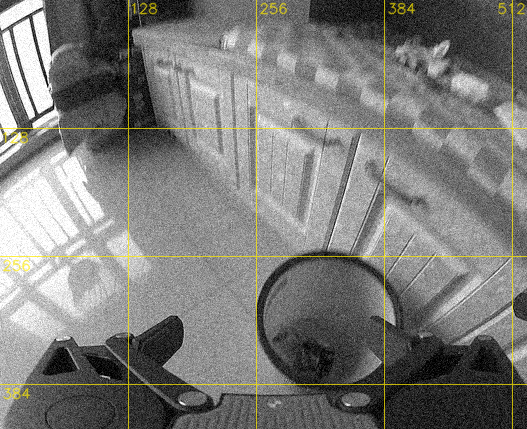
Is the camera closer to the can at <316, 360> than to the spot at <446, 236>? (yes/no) No.
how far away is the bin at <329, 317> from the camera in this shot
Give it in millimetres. 594 mm.
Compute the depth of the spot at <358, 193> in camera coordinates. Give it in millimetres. 461 mm.
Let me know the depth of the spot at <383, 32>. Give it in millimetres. 670 mm.
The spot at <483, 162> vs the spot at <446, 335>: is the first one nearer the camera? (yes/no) Yes.
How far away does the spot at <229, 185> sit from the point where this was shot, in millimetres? 909 mm.
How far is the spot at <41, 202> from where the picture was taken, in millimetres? 1000 mm.
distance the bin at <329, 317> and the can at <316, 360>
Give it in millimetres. 104 mm.
